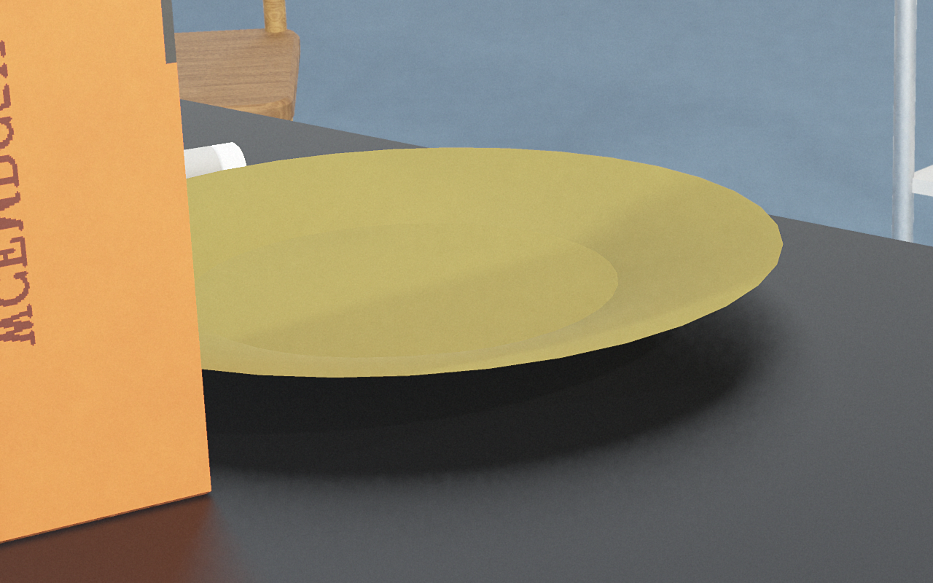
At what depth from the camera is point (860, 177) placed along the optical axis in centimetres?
402.4

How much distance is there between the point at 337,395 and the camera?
0.62 meters

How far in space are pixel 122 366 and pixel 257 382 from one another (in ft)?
0.30

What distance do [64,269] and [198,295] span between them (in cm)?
15.9

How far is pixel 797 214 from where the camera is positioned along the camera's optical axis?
383.7cm

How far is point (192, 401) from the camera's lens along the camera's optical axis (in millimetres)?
551

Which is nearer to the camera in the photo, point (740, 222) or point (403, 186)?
point (740, 222)

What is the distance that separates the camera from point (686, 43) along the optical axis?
503.2 centimetres

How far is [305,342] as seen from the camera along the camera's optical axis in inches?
25.35

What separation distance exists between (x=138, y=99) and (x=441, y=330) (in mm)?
148

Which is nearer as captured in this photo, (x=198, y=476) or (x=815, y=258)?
(x=198, y=476)

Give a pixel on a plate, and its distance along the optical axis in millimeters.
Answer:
(458, 259), 708 millimeters

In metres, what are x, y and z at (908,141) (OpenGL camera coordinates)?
(0.410, 0.140, -2.278)

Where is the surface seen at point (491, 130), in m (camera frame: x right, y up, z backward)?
(0.045, 0.291, -4.422)

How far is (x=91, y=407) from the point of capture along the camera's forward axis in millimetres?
539

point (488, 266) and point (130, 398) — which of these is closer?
point (130, 398)

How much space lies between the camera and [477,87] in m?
4.74

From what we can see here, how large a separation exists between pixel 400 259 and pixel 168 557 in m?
0.20
